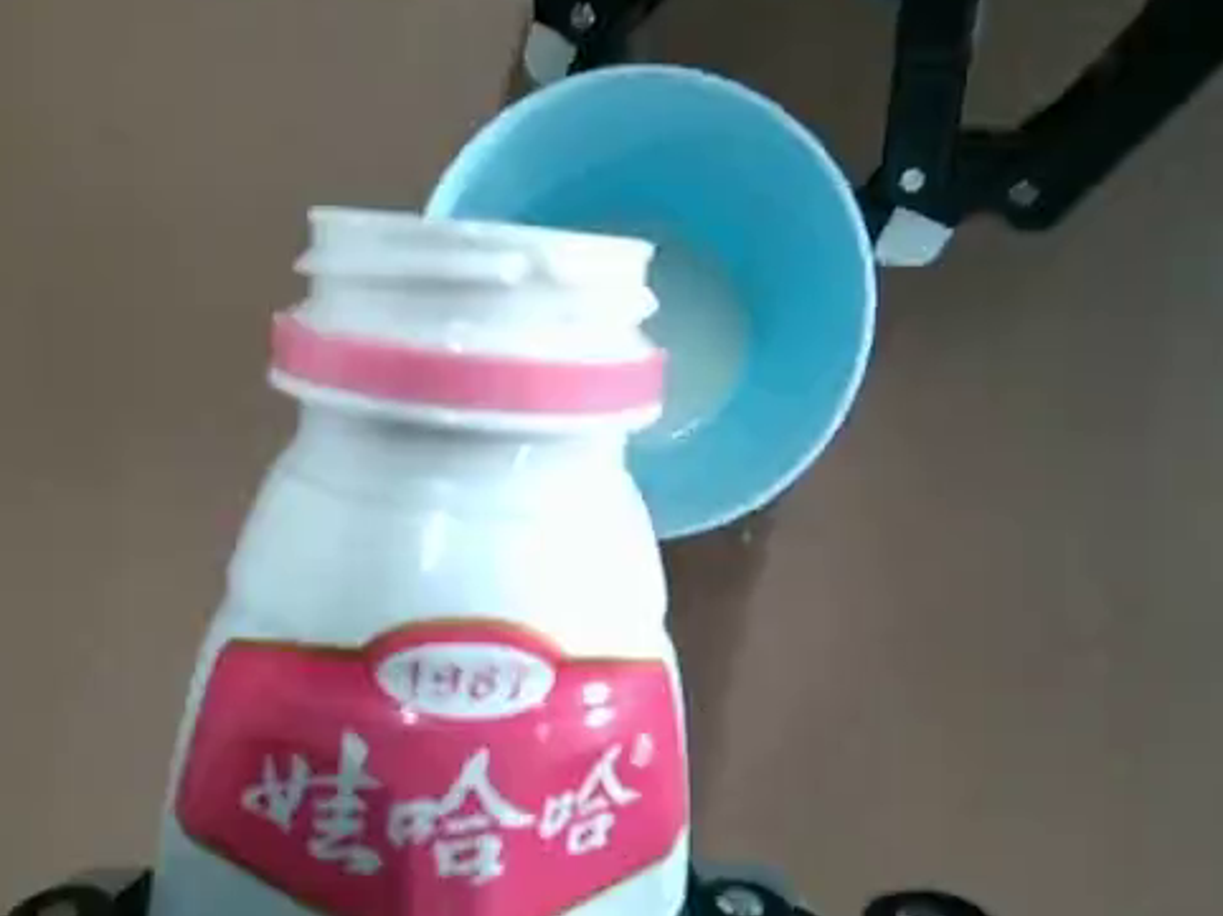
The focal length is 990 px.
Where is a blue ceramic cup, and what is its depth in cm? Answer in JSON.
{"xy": [678, 158], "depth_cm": 19.2}
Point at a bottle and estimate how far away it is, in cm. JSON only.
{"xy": [425, 823], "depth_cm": 8.4}
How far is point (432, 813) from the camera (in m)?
0.084
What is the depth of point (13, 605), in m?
0.262
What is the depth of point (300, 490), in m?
0.091
